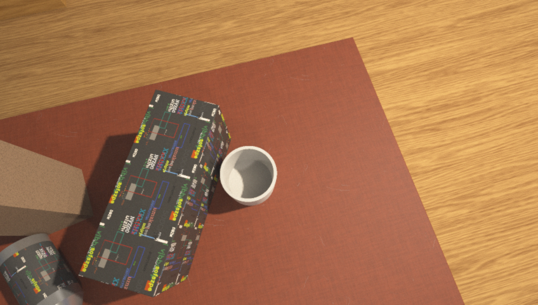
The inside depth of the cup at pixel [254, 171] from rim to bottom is 6 cm.
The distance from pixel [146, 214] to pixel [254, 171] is 21 cm.
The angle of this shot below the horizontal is 74 degrees.
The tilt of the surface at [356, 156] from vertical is 90 degrees.
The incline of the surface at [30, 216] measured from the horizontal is 90 degrees.
